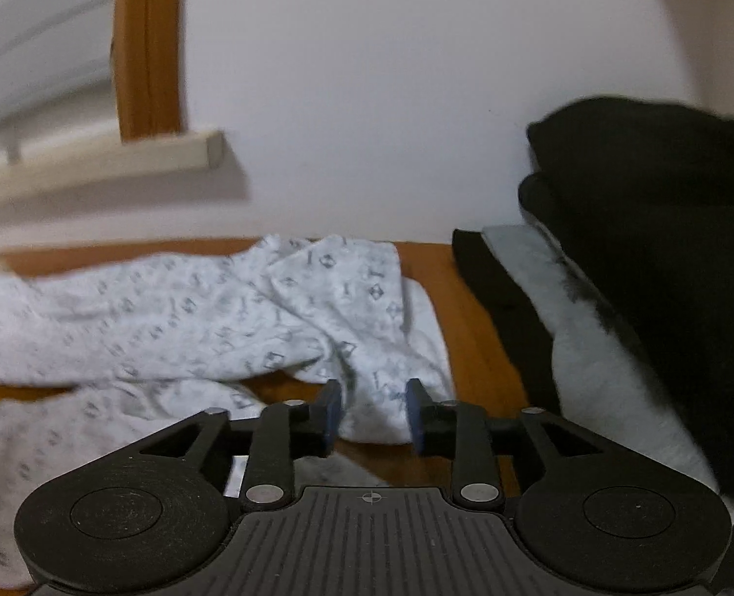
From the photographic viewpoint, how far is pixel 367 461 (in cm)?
16.2

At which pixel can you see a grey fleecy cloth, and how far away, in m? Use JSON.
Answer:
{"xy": [590, 355], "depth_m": 0.188}

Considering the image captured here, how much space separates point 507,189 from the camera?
32.4 cm

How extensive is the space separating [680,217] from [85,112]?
59.8cm

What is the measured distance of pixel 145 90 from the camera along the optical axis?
246mm

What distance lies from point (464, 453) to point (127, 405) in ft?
0.563

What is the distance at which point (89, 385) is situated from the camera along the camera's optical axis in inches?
7.28

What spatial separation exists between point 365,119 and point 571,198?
0.178 metres

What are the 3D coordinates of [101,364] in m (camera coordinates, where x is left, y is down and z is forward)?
(0.179, 0.045, 0.200)

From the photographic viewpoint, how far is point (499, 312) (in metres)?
0.259

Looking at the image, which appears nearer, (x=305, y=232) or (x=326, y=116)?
(x=326, y=116)

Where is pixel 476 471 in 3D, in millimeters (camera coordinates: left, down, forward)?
(-22, 35, 66)

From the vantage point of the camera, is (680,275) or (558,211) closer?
(680,275)

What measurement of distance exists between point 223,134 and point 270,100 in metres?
0.052

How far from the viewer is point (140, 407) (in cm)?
15.9

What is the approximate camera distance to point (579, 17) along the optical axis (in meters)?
0.219

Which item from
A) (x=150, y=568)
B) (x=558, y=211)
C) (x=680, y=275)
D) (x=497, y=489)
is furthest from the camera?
(x=558, y=211)

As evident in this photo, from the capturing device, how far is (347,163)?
31.2 cm
